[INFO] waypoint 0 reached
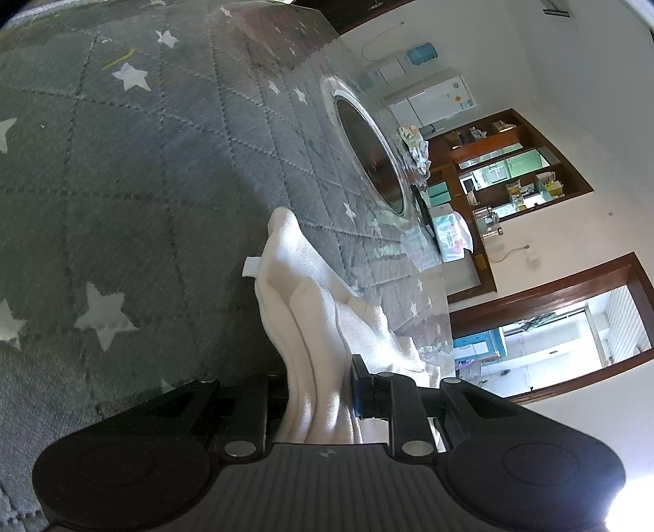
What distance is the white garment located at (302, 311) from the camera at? 13.5 centimeters
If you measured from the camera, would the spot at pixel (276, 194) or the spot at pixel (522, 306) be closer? The spot at pixel (276, 194)
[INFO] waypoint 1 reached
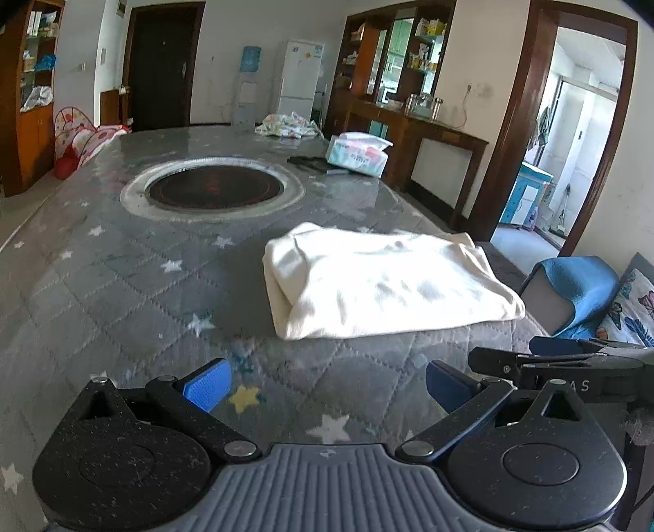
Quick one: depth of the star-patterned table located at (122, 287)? 23.5 centimeters
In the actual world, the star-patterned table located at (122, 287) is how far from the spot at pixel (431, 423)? 28.2 centimeters
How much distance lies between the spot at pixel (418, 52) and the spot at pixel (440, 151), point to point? 124.6 centimeters
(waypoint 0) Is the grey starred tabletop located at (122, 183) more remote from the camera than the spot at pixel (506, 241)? No
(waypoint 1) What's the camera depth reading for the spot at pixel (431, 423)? 19.1 centimeters
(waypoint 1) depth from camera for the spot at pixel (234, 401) 17.9 centimeters
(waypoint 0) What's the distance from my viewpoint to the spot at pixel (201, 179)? 14.4 centimeters
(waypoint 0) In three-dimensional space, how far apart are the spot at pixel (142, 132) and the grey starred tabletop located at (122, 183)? 3.5 centimeters
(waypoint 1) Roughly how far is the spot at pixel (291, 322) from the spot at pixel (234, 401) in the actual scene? 6.7 centimeters
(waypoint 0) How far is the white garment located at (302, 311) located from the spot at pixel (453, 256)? 63.9 centimeters
